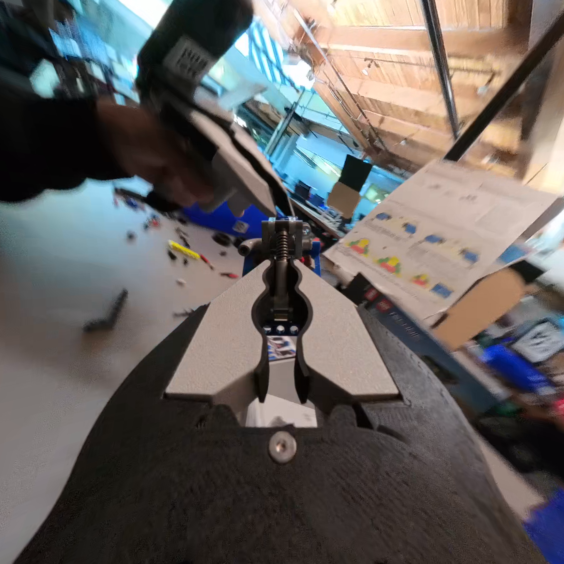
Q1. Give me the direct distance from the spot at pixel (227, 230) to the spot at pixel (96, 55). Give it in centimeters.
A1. 498.4 cm

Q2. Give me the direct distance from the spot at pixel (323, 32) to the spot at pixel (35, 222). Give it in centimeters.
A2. 619.2 cm

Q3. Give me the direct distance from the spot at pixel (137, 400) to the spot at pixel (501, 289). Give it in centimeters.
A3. 56.9 cm

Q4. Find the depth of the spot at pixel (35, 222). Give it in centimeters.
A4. 28.1 cm

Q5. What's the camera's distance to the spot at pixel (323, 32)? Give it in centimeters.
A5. 436.6 cm

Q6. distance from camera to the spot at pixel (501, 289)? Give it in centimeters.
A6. 42.9 cm

